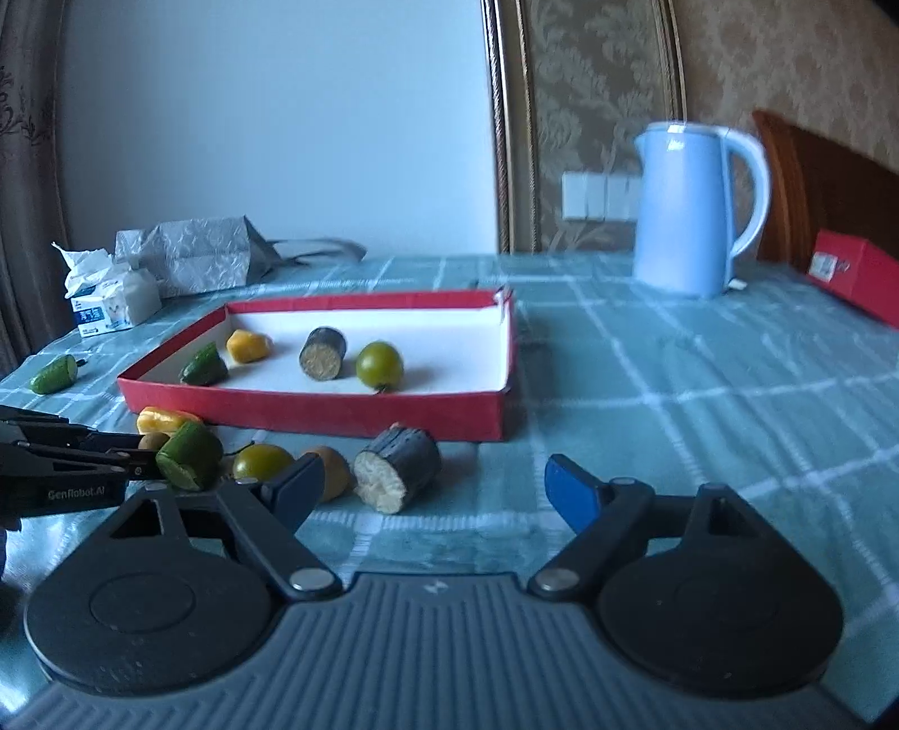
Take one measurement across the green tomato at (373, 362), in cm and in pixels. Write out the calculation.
Actual size ≈ 3.5 cm
Endpoints: (358, 355), (402, 376)
Apparent size = √((402 - 358)² + (376 - 355)²) = 49 px
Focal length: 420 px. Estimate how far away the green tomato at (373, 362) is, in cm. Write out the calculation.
Distance = focal length · actual size / apparent size = 420 · 3.5 / 49 = 30.0 cm
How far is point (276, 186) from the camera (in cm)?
80.8
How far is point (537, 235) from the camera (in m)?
0.77
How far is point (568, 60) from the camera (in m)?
0.62
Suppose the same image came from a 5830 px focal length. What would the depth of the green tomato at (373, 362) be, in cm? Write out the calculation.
Distance = focal length · actual size / apparent size = 5830 · 3.5 / 49 = 416.4 cm
